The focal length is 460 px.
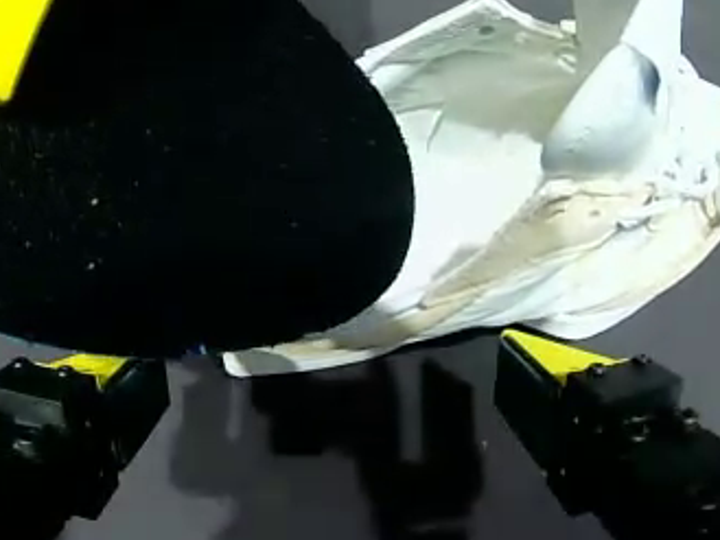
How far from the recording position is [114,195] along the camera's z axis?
5.4 cm

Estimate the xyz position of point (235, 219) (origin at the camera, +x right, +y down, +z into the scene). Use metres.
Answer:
(-0.019, -0.007, 0.068)

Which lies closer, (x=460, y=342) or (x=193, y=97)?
(x=193, y=97)

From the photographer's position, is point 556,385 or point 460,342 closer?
point 556,385

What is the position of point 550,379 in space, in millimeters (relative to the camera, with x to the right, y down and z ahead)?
(39, 24, 89)

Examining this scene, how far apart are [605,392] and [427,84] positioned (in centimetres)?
10.8

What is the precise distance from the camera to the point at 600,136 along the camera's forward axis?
0.252 feet

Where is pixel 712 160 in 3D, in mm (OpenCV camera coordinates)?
(127, -31, 128)

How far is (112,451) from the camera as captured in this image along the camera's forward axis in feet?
0.270

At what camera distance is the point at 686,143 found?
4.79 inches

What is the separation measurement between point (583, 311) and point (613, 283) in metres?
0.018

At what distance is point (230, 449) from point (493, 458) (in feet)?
0.381

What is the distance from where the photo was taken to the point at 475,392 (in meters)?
0.199

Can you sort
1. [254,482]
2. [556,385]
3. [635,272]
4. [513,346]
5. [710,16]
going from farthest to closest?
[710,16], [254,482], [635,272], [513,346], [556,385]

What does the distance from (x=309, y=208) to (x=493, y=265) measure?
5.2cm

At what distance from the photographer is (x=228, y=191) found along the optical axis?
0.068 m

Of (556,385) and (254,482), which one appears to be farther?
(254,482)

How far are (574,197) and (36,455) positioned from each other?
11.7 cm

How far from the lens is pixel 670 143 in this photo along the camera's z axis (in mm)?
117

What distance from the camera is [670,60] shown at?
65 millimetres

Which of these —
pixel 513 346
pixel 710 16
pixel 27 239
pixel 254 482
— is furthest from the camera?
pixel 710 16

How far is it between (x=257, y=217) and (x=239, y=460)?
16.1 centimetres

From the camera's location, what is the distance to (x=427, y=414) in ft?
0.648
